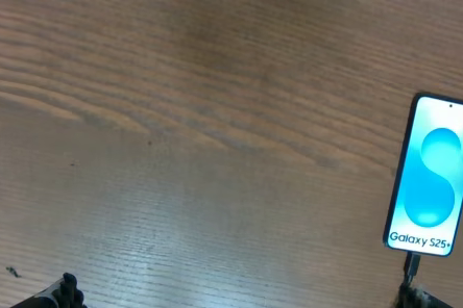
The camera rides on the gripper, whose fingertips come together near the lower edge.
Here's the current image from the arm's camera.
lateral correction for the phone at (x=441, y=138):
Right.
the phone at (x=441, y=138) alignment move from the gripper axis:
Right: 200 mm, then down: 32 mm.
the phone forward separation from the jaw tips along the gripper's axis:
254 mm.
